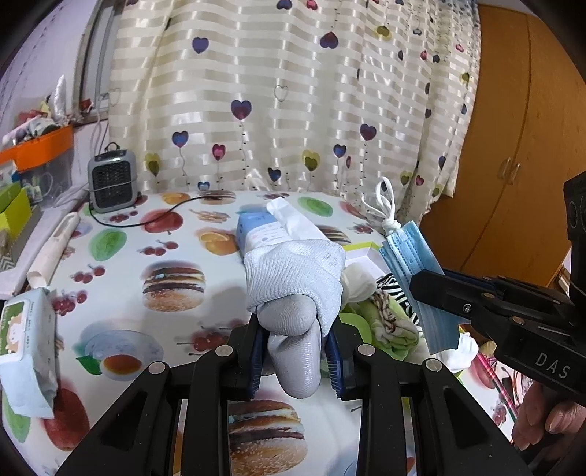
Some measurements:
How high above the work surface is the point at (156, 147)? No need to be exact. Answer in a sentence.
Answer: It's 99mm up.
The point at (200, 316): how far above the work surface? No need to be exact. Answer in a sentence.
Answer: It's 0mm up.
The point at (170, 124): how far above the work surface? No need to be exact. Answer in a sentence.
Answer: It's 162mm up.
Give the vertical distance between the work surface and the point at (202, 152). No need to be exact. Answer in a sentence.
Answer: It's 78mm up.
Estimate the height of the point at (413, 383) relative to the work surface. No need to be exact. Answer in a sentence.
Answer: Its height is 171mm.
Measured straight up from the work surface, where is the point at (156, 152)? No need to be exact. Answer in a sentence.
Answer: Its height is 85mm.
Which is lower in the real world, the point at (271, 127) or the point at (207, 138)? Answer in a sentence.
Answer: The point at (207, 138) is lower.
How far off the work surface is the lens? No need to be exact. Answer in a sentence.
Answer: The camera is at 235mm.
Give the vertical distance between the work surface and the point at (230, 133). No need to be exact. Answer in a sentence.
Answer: It's 127mm up.
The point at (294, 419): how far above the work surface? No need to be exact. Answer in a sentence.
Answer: It's 0mm up.
